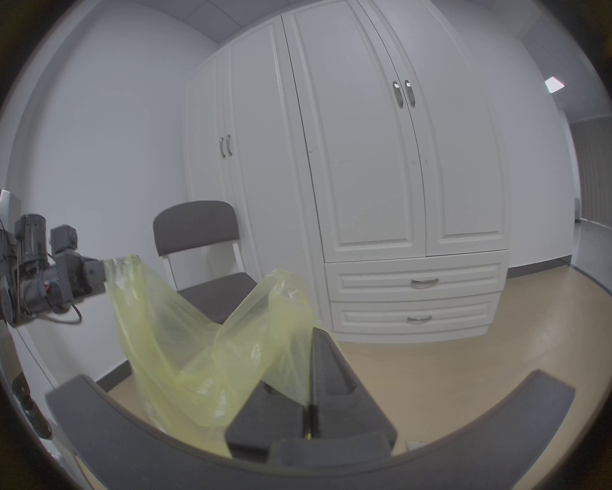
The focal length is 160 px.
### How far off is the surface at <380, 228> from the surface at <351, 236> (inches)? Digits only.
4.4

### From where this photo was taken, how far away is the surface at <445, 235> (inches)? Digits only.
19.3

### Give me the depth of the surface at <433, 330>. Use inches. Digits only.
22.8

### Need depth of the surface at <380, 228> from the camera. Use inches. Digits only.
22.4

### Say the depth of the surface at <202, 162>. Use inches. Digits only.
30.3

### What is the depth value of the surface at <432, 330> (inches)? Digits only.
22.9

